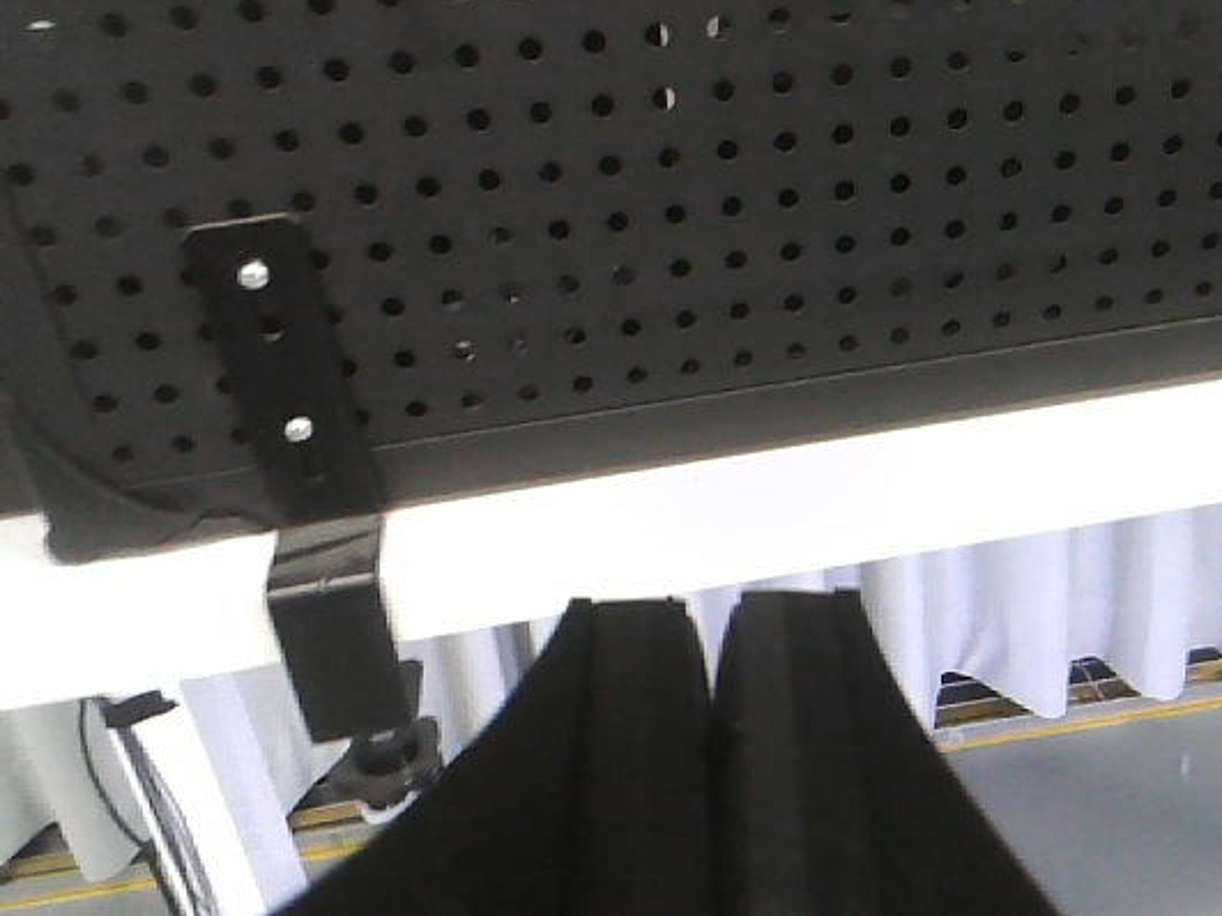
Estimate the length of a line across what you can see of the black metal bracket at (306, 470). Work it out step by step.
True size ≈ 14.7 cm
Edges: (248, 223), (369, 736)
Size in pixels = √((369 − 248)² + (736 − 223)²) = 527 px
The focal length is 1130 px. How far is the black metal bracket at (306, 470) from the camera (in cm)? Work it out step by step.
Depth = focal length × true size ÷ size in pixels = 1130 × 14.7 ÷ 527 = 31.5 cm
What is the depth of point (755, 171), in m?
0.30
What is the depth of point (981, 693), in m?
1.38
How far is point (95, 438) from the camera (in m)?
0.31
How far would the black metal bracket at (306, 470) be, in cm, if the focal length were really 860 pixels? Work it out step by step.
Depth = focal length × true size ÷ size in pixels = 860 × 14.7 ÷ 527 = 24.0 cm
